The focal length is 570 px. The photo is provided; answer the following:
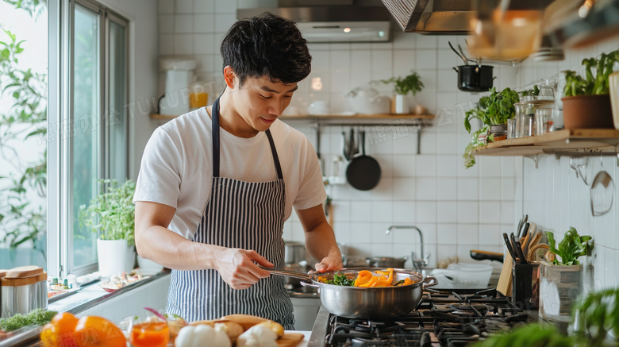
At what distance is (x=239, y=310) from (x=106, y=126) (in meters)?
1.77

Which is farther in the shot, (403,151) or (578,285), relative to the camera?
(403,151)

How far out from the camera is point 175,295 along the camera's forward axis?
1709mm

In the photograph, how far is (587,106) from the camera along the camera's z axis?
45.7 inches

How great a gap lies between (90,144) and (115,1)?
779 millimetres

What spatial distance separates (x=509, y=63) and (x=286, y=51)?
3.93ft

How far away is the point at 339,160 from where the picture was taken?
11.3 feet

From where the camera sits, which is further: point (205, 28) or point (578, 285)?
point (205, 28)

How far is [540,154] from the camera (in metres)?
2.62

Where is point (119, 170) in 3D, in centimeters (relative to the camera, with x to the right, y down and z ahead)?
(-108, -2, 323)

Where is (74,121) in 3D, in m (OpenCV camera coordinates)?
(-1.13, -0.25, 2.73)

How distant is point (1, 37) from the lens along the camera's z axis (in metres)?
2.26

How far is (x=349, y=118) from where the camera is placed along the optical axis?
347 centimetres

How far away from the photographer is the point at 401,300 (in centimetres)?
145

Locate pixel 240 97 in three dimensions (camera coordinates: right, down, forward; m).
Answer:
(-0.19, -0.22, 1.61)

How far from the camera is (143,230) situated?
1541 millimetres

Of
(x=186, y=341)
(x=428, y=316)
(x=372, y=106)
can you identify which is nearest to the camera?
(x=186, y=341)

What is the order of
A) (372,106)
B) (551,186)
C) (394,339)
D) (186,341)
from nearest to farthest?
(186,341) → (394,339) → (551,186) → (372,106)

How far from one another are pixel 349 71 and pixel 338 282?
7.19ft

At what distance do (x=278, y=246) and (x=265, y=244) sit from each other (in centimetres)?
9

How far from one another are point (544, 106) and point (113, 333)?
120 centimetres

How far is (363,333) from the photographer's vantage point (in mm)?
1383
